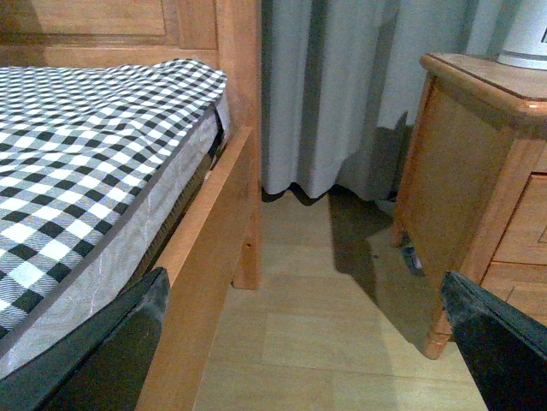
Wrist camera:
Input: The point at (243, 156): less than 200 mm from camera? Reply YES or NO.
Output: NO
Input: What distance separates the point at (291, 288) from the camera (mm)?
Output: approximately 803 mm
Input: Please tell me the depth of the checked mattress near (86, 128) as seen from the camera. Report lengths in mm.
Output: approximately 297 mm
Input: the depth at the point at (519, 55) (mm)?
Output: approximately 597 mm
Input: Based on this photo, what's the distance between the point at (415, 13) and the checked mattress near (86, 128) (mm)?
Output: approximately 816 mm
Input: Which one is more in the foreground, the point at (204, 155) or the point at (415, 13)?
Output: the point at (204, 155)
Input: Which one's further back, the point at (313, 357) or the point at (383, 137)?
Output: the point at (383, 137)
